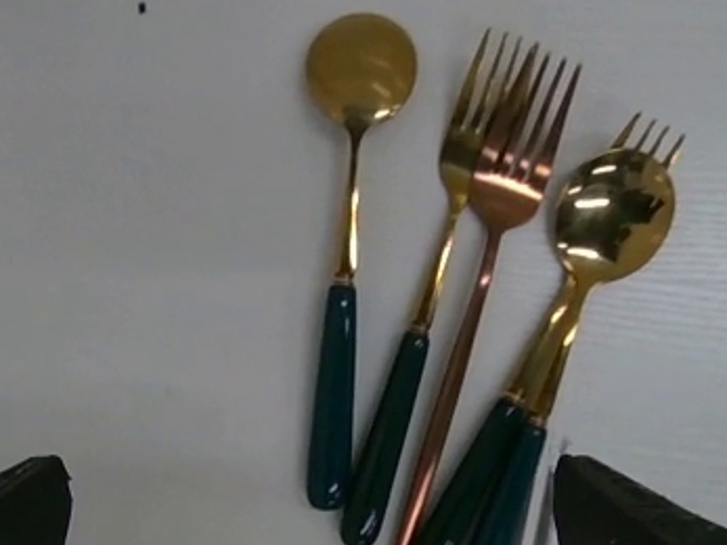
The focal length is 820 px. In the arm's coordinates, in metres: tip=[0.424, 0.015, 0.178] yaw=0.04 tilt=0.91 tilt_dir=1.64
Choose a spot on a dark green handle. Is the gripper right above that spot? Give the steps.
Dark green handle: pixel (501, 525)
Where the gripper would land: (342, 436)
Offset right in the picture ~ 0.058 m
Offset up in the picture ~ -0.033 m
Picture right, in the arm's axes = (cos(yaw), sin(yaw)) = (cos(0.04), sin(0.04)) = (0.999, 0.040)
Picture up, in the arm's axes = (-sin(yaw), cos(yaw)) = (-0.040, 0.999)
Move = offset right * picture right + offset up * picture up = 0.058 * (0.999, 0.040) + (-0.033) * (-0.040, 0.999) = (0.059, -0.031) m
Goal = tip + move = (0.424, 0.015) + (0.059, -0.031) = (0.483, -0.016) m
Distance to move = sqrt(0.059**2 + (-0.031)**2) = 0.067 m
Lined up (within 0.02 m)? 0.067 >= 0.02, so no
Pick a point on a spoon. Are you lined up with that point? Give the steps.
Spoon: pixel (361, 57)
Where the gripper would land: (342, 436)
Offset right in the picture ~ 0.009 m
Offset up in the picture ~ 0.138 m
Picture right, in the arm's axes = (cos(yaw), sin(yaw)) = (cos(0.04), sin(0.04)) = (0.999, 0.040)
Picture up, in the arm's axes = (-sin(yaw), cos(yaw)) = (-0.040, 0.999)
Move = offset right * picture right + offset up * picture up = 0.009 * (0.999, 0.040) + 0.138 * (-0.040, 0.999) = (0.003, 0.138) m
Goal = tip + move = (0.424, 0.015) + (0.003, 0.138) = (0.427, 0.153) m
Distance to move = sqrt(0.003**2 + 0.138**2) = 0.138 m
Lined up (within 0.02 m)? 0.138 >= 0.02, so no
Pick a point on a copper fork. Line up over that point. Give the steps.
Copper fork: pixel (514, 168)
Where the gripper would land: (342, 436)
Offset right in the picture ~ 0.064 m
Offset up in the picture ~ 0.097 m
Picture right, in the arm's axes = (cos(yaw), sin(yaw)) = (cos(0.04), sin(0.04)) = (0.999, 0.040)
Picture up, in the arm's axes = (-sin(yaw), cos(yaw)) = (-0.040, 0.999)
Move = offset right * picture right + offset up * picture up = 0.064 * (0.999, 0.040) + 0.097 * (-0.040, 0.999) = (0.060, 0.099) m
Goal = tip + move = (0.424, 0.015) + (0.060, 0.099) = (0.484, 0.114) m
Distance to move = sqrt(0.060**2 + 0.099**2) = 0.116 m
Already lined up (within 0.02 m)? 0.116 >= 0.02, so no
